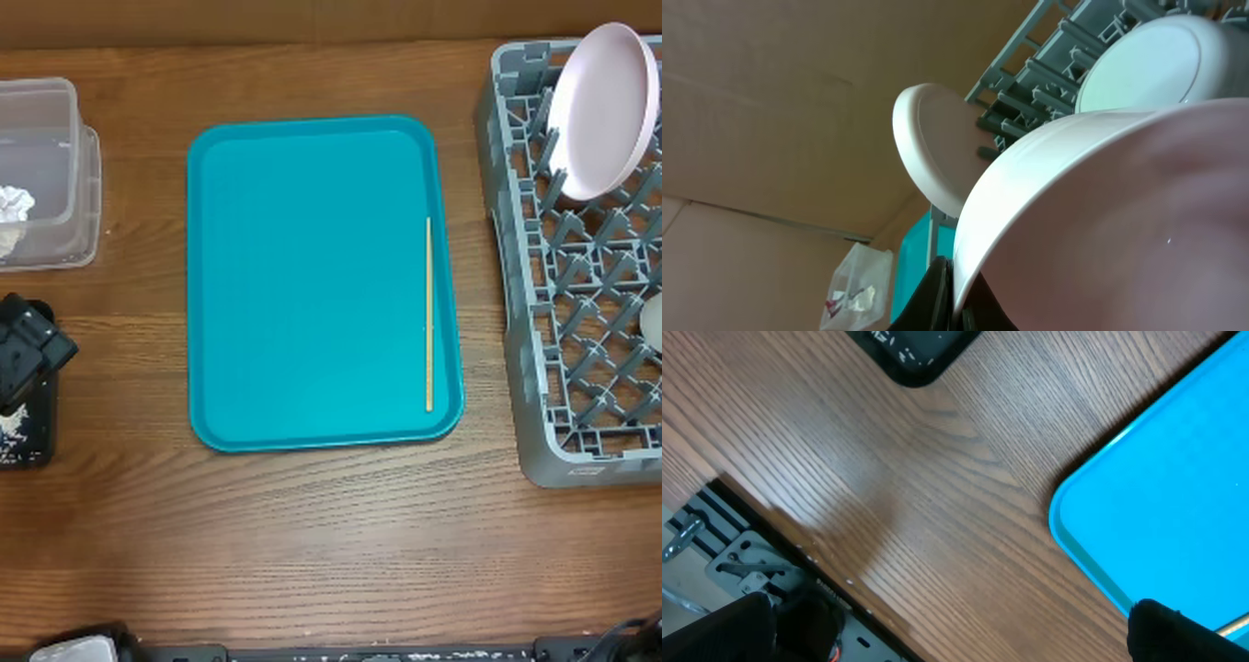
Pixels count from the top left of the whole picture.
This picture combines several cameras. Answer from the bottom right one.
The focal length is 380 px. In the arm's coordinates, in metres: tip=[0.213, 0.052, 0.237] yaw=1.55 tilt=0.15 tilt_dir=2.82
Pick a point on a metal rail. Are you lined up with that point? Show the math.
Metal rail: at (735, 556)
Going straight down, the gripper lands at: (940, 431)
Offset right in the image ≈ -0.187 m
Offset up in the image ≈ -0.109 m
Image right, in the arm's axes = (cos(yaw), sin(yaw)) = (cos(1.55), sin(1.55)) = (0.021, 1.000)
Image up, in the arm's axes = (-sin(yaw), cos(yaw)) = (-1.000, 0.021)
Move = offset right * image right + offset up * image up = -0.187 * (0.021, 1.000) + (-0.109) * (-1.000, 0.021) = (0.105, -0.189) m
Target = tip + move = (0.213, 0.052) + (0.105, -0.189) = (0.318, -0.137) m
Distance to move = sqrt(0.105^2 + (-0.189)^2) = 0.216 m
Lined up (within 0.02 m)? 0.216 >= 0.02, so no
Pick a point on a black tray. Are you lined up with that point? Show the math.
Black tray: at (928, 343)
Going straight down, the gripper lands at: (940, 431)
Offset right in the image ≈ -0.012 m
Offset up in the image ≈ 0.074 m
Image right, in the arm's axes = (cos(yaw), sin(yaw)) = (cos(1.55), sin(1.55)) = (0.021, 1.000)
Image up, in the arm's axes = (-sin(yaw), cos(yaw)) = (-1.000, 0.021)
Move = offset right * image right + offset up * image up = -0.012 * (0.021, 1.000) + 0.074 * (-1.000, 0.021) = (-0.074, -0.010) m
Target = tip + move = (0.213, 0.052) + (-0.074, -0.010) = (0.139, 0.042) m
Distance to move = sqrt((-0.074)^2 + (-0.010)^2) = 0.075 m
Lined up (within 0.02 m)? 0.075 >= 0.02, so no
